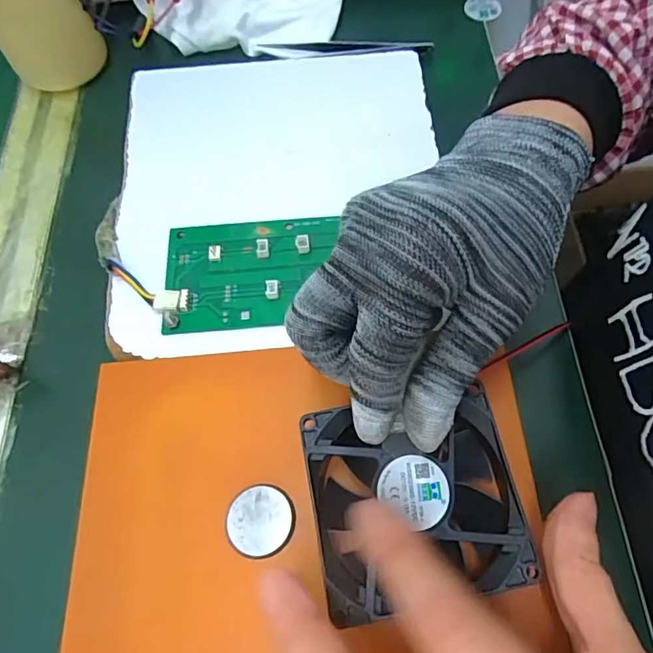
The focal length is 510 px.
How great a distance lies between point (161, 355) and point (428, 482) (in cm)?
14.9

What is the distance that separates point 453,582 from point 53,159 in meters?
0.352

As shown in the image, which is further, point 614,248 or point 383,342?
point 614,248

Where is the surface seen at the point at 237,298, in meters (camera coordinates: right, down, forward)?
(-0.046, -0.015, 0.273)

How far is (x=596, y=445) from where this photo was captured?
9.32 inches

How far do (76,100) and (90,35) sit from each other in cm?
4.4

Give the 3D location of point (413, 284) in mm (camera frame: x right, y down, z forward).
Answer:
(30, -14, 165)

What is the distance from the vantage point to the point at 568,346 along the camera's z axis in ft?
0.824

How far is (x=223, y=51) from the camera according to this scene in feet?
1.232

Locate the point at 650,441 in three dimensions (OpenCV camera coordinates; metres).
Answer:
(0.133, 0.047, 0.195)

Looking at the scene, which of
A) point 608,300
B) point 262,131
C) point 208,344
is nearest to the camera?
point 608,300

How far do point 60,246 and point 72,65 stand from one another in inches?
5.49

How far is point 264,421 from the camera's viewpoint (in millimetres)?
240

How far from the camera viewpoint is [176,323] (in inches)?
10.59

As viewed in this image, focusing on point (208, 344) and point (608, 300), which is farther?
point (208, 344)

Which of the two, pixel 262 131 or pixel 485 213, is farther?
pixel 262 131

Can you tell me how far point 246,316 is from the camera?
27.0 cm

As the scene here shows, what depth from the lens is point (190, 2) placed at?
0.373 meters

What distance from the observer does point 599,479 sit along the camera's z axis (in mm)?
230

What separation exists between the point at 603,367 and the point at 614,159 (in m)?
0.114

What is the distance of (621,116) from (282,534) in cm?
25.8

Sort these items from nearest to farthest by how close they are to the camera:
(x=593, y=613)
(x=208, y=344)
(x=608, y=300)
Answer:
(x=593, y=613) < (x=608, y=300) < (x=208, y=344)

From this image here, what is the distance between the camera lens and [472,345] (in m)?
0.185
